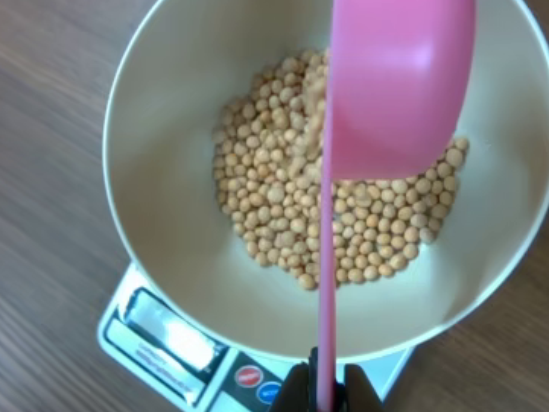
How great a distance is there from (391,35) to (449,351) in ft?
0.619

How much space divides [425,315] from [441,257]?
44mm

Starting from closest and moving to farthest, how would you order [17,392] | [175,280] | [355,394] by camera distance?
1. [355,394]
2. [175,280]
3. [17,392]

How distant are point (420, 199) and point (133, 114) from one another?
129 mm

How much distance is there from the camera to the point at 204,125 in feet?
0.806

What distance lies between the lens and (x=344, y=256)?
22.3cm

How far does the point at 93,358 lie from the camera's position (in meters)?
0.300

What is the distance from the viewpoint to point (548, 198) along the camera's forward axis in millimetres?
149

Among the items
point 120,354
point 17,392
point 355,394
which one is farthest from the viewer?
point 17,392

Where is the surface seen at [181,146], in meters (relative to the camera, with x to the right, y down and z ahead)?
(-0.042, -0.028, 0.236)

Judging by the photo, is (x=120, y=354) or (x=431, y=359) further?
(x=120, y=354)

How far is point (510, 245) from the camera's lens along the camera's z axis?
0.521 feet

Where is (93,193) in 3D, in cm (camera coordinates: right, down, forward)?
(-11.0, -0.7, 31.7)

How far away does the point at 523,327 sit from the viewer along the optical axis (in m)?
0.237

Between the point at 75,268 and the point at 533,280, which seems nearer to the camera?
the point at 533,280

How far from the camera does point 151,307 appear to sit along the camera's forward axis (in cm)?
27.4

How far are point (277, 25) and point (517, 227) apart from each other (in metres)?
0.145

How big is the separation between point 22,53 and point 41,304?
168 millimetres

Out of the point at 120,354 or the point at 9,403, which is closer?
the point at 120,354

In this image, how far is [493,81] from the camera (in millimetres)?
189

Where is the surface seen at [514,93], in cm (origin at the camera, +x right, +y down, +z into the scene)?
(9.1, -4.3, 17.8)

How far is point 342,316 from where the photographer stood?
0.660ft

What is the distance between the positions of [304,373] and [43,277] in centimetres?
27.4
